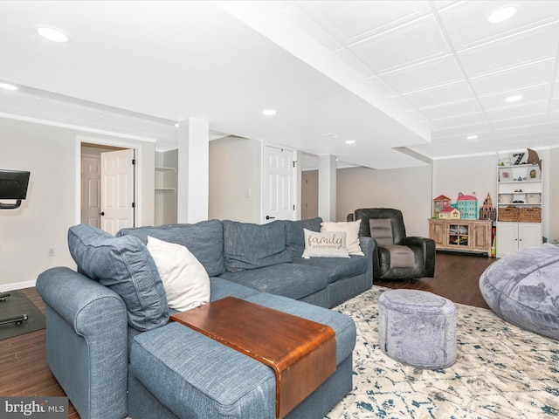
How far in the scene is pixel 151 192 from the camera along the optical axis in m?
5.25

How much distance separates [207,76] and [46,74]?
127 cm

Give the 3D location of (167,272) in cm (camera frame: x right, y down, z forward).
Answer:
(-67, 38, 175)

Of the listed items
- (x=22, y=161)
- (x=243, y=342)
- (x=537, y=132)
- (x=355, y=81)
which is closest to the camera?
(x=243, y=342)

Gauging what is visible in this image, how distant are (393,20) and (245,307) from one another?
2095 millimetres

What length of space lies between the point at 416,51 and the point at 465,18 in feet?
1.40

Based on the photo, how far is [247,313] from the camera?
1625 mm

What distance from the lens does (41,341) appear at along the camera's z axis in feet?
7.86

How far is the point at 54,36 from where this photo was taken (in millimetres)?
1797

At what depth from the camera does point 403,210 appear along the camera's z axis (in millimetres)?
7914

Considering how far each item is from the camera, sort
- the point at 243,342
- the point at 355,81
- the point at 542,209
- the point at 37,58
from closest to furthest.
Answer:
the point at 243,342 → the point at 37,58 → the point at 355,81 → the point at 542,209

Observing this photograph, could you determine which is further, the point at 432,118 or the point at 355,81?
the point at 432,118

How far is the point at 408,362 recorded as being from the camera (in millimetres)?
2043

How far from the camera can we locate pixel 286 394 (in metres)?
1.15

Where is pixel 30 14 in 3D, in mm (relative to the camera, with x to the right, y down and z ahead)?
(-1349, -1056, 1590)

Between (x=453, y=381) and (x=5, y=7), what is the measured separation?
3.32 meters

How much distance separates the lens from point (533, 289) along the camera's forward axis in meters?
2.52

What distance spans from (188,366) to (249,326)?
36 cm

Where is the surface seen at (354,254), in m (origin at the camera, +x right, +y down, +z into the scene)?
(0.94, 0.57, 3.71)

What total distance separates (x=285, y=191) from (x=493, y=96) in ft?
10.5

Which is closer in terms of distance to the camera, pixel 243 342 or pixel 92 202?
pixel 243 342

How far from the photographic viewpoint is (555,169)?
602cm

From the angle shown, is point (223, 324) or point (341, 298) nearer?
point (223, 324)
